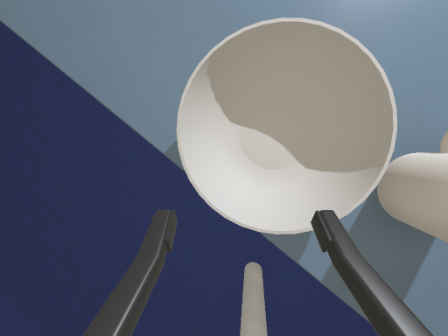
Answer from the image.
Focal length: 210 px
**Question:** The gripper needs to line up with the bowl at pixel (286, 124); what side-to-side move does that take?
**Answer:** Right: 6.0 cm

**Question:** Compute the distance along the gripper's forward axis from the finger tips to the bowl.
**Answer:** 14.5 cm

**Question:** What is the lateral distance, with direction, from the gripper tips to the spot at pixel (379, 25)?
**Answer:** Right: 15.1 cm

